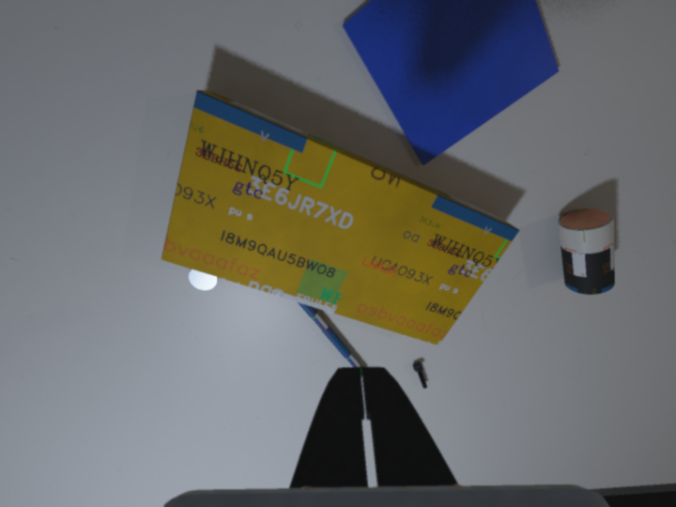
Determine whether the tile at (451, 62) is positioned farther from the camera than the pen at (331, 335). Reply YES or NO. NO.
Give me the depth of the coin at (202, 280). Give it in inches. Depth: 10.1 inches.
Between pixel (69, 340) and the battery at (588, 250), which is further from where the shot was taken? That would be pixel (69, 340).
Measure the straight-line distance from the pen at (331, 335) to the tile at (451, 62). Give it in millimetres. approx 224 millimetres
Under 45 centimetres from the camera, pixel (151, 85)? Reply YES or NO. YES.
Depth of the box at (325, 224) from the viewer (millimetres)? 214 millimetres or so.
